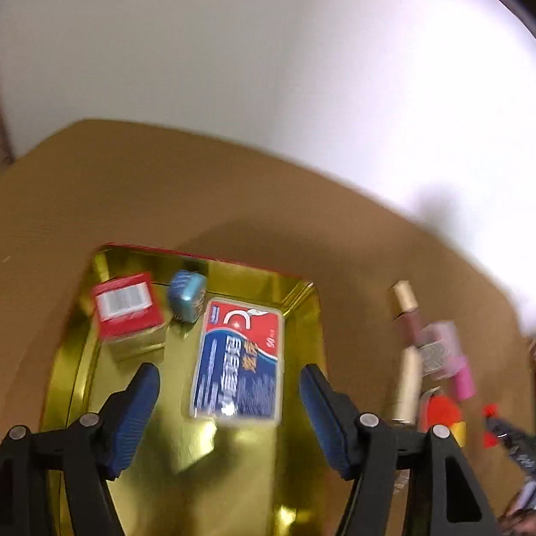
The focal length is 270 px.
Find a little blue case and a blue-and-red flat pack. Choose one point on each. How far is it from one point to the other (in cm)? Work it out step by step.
Little blue case: pixel (186, 293), depth ≈ 20.1 cm
Blue-and-red flat pack: pixel (240, 364), depth ≈ 18.7 cm
Offset across the image ≈ 6.5 cm
Depth offset = 20.1 - 18.7 = 1.4 cm
Distance = √(offset across the image² + depth offset²) = √(6.5² + 1.4²) = 6.6 cm
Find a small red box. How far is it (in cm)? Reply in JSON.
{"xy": [128, 306], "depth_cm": 17.9}
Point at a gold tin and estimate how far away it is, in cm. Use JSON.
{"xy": [190, 472], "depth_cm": 16.9}
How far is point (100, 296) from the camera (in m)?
0.176
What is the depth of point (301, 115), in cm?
37.1
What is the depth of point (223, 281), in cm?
22.4
